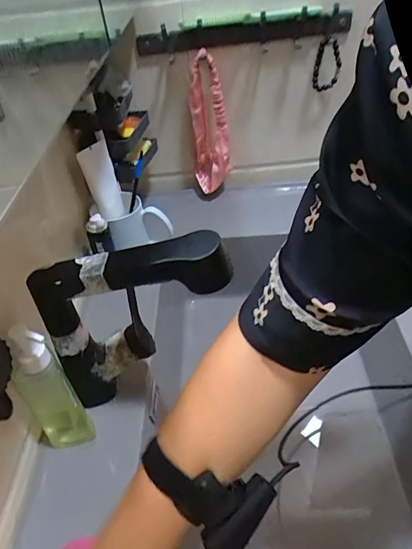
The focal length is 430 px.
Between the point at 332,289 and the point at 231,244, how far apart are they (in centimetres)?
44.1

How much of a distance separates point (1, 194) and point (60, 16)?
37.0cm

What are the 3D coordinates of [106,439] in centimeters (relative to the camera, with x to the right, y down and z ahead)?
(-11.5, 19.2, 49.6)

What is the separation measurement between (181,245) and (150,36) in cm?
41.8

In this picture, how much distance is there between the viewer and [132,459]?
506mm

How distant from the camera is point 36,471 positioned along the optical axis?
45.7cm

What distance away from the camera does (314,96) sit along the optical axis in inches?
28.19

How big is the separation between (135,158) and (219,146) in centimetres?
15.5

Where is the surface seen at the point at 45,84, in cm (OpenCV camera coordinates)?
(-26.6, -31.5, 70.8)

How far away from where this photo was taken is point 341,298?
0.273 meters

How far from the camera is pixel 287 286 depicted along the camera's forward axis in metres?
0.289

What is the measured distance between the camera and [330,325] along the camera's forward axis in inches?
11.04

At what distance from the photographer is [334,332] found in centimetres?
28.3

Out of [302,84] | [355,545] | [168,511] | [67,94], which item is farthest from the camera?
[67,94]

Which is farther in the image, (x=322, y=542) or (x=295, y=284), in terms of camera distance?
(x=322, y=542)

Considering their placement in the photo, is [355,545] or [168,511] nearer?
[168,511]

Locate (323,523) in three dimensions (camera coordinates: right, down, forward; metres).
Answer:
(0.144, 0.306, 0.524)

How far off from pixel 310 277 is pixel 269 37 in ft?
1.635

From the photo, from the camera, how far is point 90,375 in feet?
1.583

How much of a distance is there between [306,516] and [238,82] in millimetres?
634

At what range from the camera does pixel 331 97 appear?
71.1 centimetres

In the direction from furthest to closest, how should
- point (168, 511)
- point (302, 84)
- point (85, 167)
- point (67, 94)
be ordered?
point (67, 94)
point (302, 84)
point (85, 167)
point (168, 511)

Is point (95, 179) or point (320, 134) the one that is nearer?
point (95, 179)
